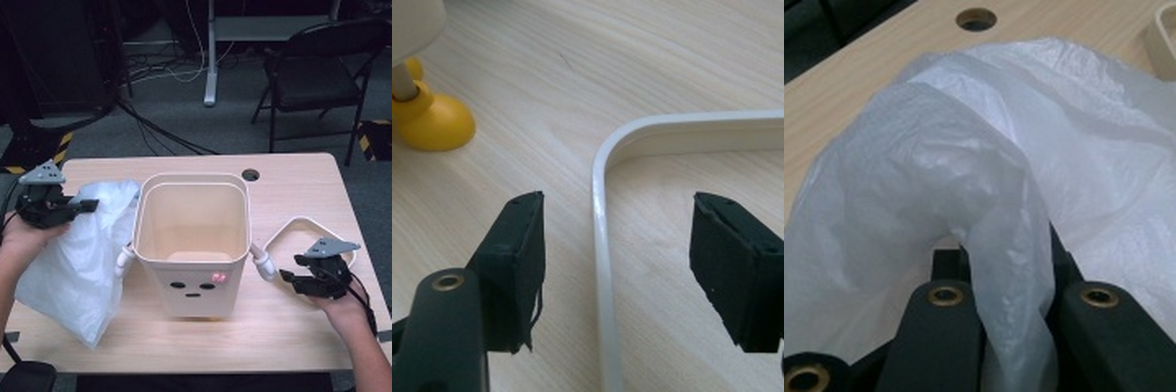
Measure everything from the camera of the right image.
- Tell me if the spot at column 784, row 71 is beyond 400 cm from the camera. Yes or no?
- no
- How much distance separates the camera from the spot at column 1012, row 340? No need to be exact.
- Close to 7 cm.
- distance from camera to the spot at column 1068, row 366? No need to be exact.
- Approximately 7 cm.
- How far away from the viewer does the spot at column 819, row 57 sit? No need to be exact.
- 148 cm from the camera.
